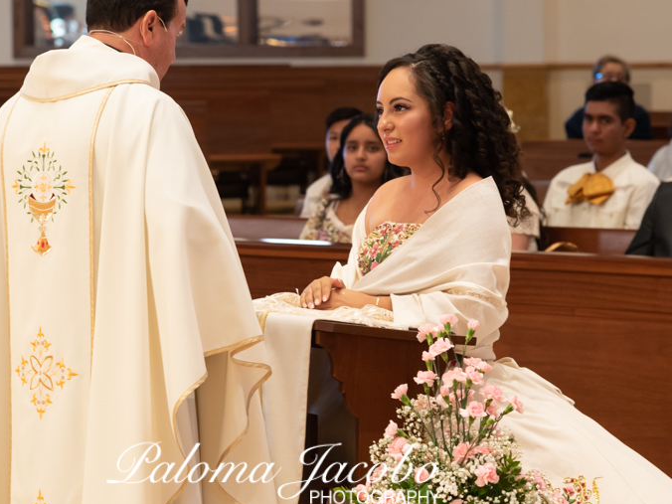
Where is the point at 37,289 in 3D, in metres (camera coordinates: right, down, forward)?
(-0.63, 0.08, 2.20)

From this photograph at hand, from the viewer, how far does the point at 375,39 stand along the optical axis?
11266 millimetres

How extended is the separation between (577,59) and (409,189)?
29.2 feet

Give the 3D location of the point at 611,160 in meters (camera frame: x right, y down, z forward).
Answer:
(1.31, -0.43, 5.05)

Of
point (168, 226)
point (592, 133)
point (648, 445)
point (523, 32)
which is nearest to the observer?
point (168, 226)

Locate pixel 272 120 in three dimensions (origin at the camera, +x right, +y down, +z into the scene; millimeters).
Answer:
(-585, -1217, 9708)

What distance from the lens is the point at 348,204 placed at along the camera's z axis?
14.3 ft

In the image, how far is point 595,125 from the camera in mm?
4988

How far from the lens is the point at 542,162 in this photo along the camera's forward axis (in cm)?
670

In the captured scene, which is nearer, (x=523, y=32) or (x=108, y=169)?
(x=108, y=169)

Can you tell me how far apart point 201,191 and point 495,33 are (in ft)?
31.2

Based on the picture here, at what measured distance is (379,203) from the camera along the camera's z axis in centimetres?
273

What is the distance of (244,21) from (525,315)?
27.3ft

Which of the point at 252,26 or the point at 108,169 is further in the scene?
the point at 252,26

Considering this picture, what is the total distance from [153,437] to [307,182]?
7614mm

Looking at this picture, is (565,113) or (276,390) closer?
(276,390)

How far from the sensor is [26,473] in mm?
2211

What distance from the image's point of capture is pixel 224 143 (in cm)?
847

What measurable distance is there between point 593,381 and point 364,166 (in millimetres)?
1388

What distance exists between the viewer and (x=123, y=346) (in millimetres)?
2074

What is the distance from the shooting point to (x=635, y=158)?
6700mm

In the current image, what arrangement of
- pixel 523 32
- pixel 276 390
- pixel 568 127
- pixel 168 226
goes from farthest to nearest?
pixel 523 32, pixel 568 127, pixel 276 390, pixel 168 226

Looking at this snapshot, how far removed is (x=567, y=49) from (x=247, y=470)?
9.58 m
